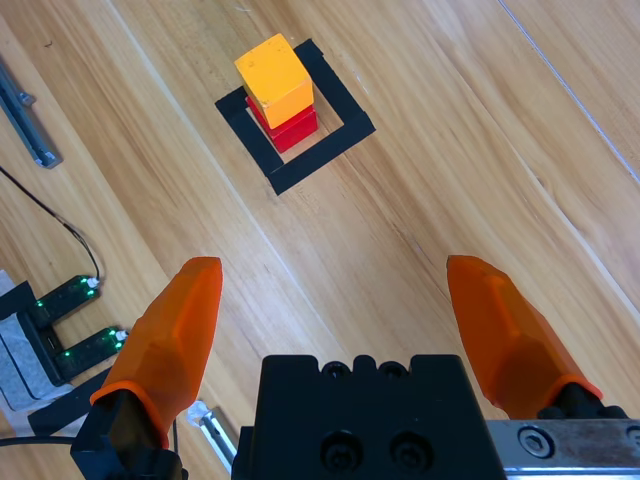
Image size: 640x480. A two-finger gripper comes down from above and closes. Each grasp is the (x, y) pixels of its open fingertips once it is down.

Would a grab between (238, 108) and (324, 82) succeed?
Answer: Yes

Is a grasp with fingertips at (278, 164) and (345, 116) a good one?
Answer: No

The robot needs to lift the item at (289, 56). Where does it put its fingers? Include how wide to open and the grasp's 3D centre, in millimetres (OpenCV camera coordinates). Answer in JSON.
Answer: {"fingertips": [[246, 115], [315, 71]], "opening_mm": 61, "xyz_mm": [-29, -116, 293]}

